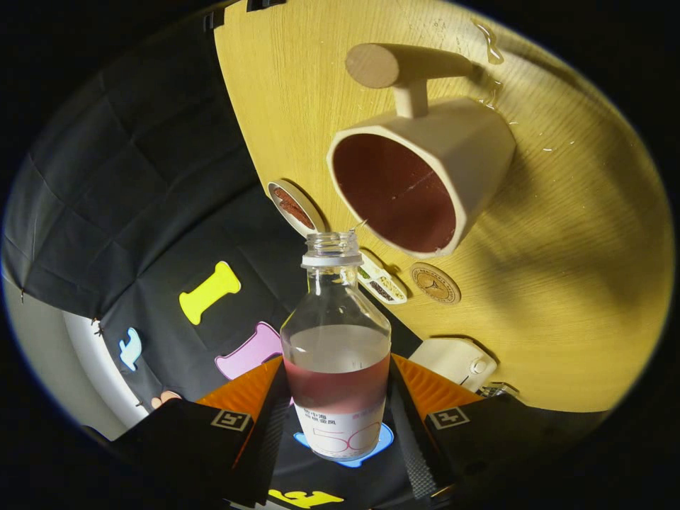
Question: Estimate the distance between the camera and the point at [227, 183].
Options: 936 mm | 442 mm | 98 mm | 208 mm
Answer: 936 mm

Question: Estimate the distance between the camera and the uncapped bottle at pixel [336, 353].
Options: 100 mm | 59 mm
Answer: 100 mm

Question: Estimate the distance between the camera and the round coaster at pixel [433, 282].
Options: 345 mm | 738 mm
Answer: 345 mm

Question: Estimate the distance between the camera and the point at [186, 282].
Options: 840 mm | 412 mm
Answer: 840 mm

